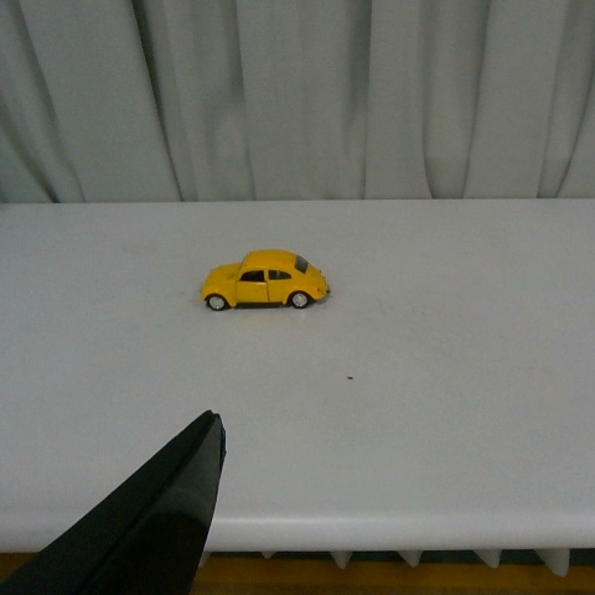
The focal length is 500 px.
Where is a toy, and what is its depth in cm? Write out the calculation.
Location: (270, 275)
Endpoints: (206, 281), (323, 277)
Span in pixels = √((323 - 206)² + (281 - 277)²) = 117 px
Real span ≈ 11.4 cm
Distance = focal length · real span / span in pixels = 500 · 11.4 / 117 = 48.7 cm
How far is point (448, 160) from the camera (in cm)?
67.1
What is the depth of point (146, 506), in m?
0.073
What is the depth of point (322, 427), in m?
0.364
